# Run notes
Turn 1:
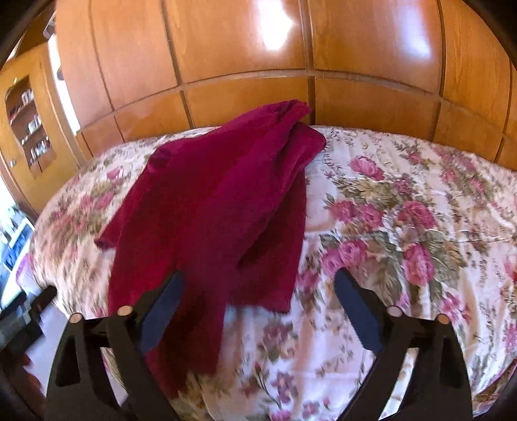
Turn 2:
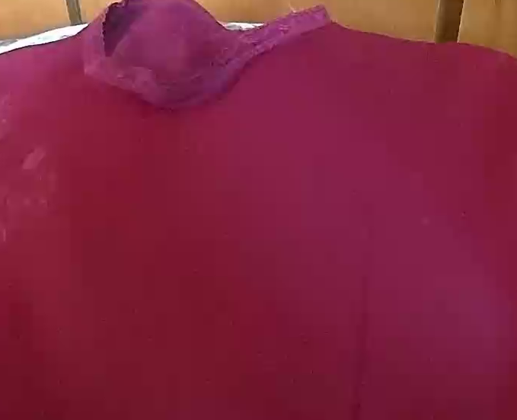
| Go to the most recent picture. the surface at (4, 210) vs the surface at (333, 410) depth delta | 64 millimetres |
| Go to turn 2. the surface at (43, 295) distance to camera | 132 millimetres |
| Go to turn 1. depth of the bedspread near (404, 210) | 232 millimetres |
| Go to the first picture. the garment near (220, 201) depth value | 193 millimetres |
